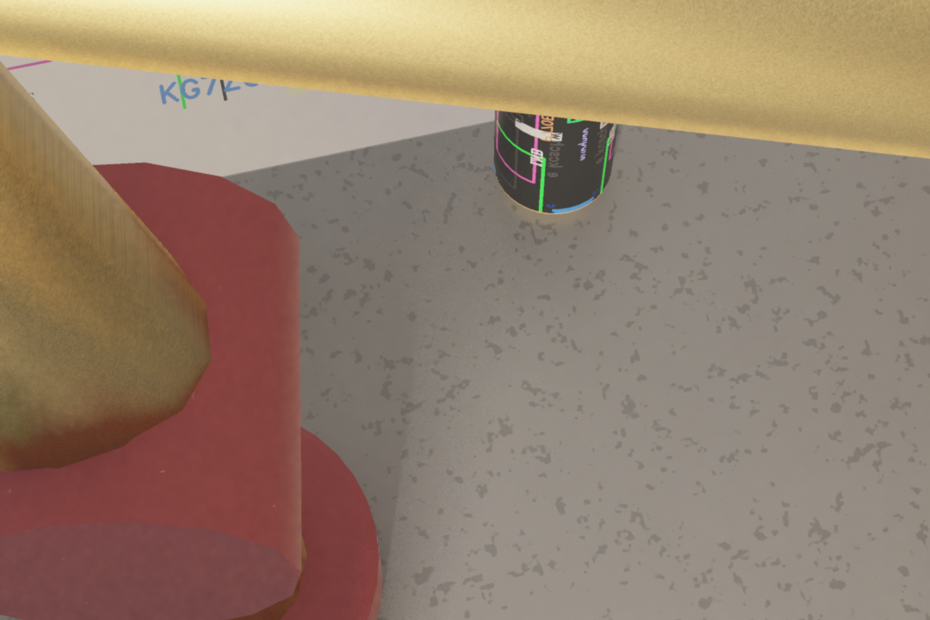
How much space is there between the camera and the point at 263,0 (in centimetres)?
26.7

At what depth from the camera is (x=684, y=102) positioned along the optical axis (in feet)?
0.979

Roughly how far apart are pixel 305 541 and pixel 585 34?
0.387 meters

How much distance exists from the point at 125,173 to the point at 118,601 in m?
0.126

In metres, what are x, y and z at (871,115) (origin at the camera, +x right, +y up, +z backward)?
(0.075, 0.036, -0.305)

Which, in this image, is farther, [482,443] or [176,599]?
[482,443]

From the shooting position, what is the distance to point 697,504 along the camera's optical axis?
0.677m

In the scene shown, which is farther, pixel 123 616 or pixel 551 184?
pixel 551 184

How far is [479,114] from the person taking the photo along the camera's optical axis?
1633 millimetres

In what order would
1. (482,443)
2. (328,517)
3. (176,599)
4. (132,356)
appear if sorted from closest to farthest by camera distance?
(132,356)
(176,599)
(328,517)
(482,443)

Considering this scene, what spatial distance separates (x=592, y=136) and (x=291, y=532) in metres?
0.272

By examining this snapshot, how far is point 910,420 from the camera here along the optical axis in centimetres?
69.3

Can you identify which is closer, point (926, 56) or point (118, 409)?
point (926, 56)

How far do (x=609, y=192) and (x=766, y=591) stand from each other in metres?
0.193

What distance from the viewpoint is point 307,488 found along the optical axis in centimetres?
64.4

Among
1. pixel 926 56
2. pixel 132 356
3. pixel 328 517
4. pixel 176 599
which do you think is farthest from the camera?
pixel 328 517

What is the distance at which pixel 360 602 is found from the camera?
0.624 metres

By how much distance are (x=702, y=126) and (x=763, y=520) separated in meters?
0.391

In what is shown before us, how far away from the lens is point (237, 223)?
48.6 centimetres

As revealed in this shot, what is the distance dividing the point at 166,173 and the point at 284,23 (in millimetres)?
216

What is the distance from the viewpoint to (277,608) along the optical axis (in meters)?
0.609

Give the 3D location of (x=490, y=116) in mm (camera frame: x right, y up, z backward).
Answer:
(25, 190, -1632)

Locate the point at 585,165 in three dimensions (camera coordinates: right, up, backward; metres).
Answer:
(0.051, 0.061, -0.702)
